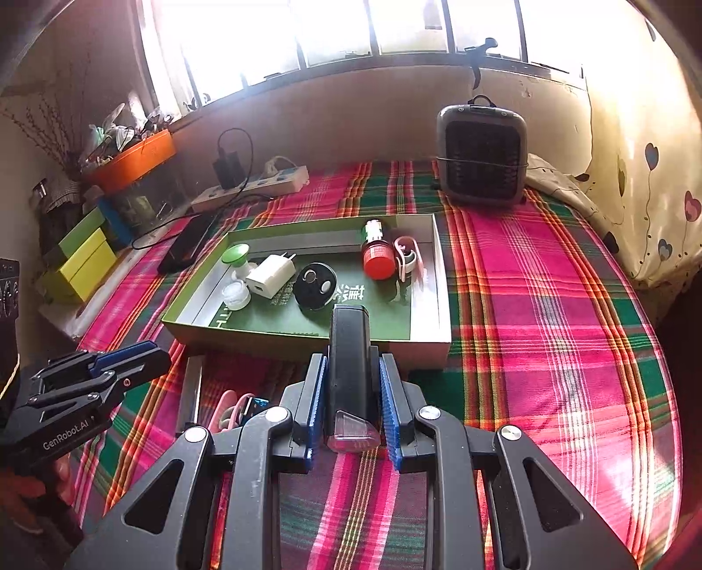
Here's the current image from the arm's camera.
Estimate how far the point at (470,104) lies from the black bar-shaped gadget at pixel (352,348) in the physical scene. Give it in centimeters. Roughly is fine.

Approx. 36 cm

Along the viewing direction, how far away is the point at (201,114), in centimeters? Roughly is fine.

Approx. 46 cm

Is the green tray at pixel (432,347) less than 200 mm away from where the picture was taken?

Yes

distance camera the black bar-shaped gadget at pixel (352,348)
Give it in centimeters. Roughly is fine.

Approx. 11 cm

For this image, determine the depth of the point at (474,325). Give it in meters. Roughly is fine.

Approx. 0.19 m

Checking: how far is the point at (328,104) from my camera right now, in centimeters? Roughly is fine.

Approx. 42 cm

